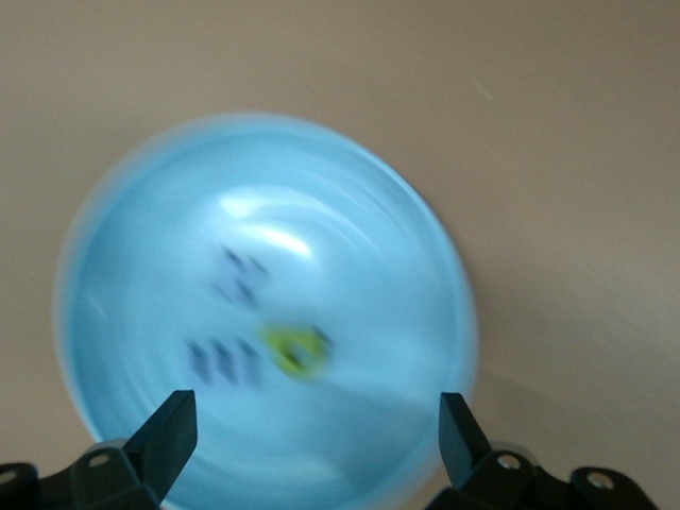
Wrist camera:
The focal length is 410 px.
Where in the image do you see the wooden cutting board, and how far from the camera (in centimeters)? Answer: I can't answer that: there isn't a wooden cutting board in the photo.
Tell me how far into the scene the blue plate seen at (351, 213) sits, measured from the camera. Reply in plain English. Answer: Relative to the camera, the blue plate seen at (351, 213) sits at a depth of 19.9 cm.
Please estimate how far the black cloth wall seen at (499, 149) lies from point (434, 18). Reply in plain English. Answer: This photo doesn't show any black cloth wall.
